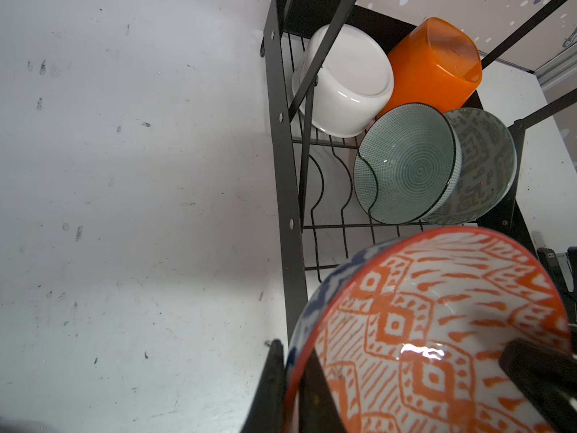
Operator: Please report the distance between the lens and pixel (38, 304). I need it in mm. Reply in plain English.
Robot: It's 181 millimeters away.
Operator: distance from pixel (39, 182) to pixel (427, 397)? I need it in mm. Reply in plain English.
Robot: Estimated: 305 millimeters.
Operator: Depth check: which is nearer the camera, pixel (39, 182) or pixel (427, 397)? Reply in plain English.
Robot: Pixel (427, 397) is nearer the lens.
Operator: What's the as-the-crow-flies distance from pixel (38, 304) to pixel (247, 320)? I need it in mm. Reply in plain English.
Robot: Roughly 154 millimeters.
